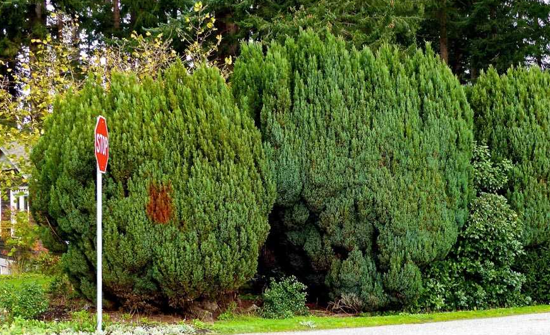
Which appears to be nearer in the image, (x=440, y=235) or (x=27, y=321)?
(x=27, y=321)

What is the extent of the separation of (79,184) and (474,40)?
20.2 meters

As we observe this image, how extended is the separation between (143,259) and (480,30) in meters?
20.2

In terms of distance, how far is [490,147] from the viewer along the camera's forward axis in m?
10.6

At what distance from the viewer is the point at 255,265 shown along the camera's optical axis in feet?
27.7

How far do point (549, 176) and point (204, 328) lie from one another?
7.24 meters

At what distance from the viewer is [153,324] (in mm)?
7681

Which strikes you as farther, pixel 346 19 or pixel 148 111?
pixel 346 19

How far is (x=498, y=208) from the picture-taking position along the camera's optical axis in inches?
392

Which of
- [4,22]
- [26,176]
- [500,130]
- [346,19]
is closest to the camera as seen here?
[500,130]

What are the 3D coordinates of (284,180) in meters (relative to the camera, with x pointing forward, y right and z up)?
(8.87, 0.16, -0.21)

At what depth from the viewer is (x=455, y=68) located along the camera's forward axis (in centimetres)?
2663

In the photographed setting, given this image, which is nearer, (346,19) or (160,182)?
(160,182)

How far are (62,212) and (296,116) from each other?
4.03 m

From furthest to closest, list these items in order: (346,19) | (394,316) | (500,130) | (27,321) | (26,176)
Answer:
(346,19) → (26,176) → (500,130) → (394,316) → (27,321)

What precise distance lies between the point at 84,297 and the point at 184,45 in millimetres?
14651

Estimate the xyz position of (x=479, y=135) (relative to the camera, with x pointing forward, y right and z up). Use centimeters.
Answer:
(1067, 406, 64)

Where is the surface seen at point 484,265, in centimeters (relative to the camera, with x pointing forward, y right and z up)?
(1000, 389, -182)

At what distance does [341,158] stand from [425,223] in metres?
1.85

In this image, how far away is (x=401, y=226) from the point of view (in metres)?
9.14

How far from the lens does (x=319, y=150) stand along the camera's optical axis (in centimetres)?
913

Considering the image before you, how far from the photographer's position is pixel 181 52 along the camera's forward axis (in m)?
22.1

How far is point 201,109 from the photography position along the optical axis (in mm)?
8438
